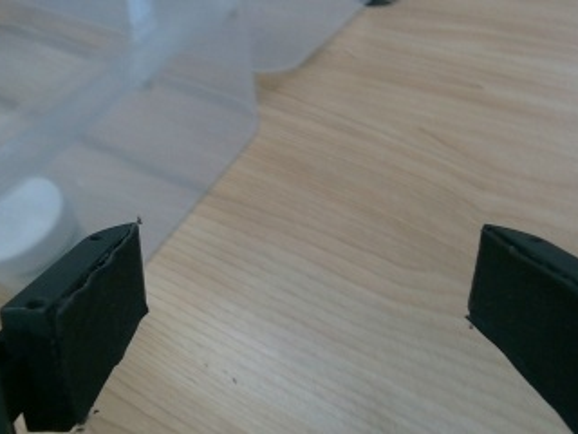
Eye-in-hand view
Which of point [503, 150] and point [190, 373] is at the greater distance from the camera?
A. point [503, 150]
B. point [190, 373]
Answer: A
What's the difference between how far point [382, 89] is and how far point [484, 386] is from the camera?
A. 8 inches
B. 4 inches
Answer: B
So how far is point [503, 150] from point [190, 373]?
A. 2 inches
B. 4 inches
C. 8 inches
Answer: C
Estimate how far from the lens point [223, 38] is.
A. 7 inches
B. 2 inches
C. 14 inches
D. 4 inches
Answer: A
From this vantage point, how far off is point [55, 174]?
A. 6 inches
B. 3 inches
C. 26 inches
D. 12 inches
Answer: A
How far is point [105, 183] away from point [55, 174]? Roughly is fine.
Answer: 1 inch
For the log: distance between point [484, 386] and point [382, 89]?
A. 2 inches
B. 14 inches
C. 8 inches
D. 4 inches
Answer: C
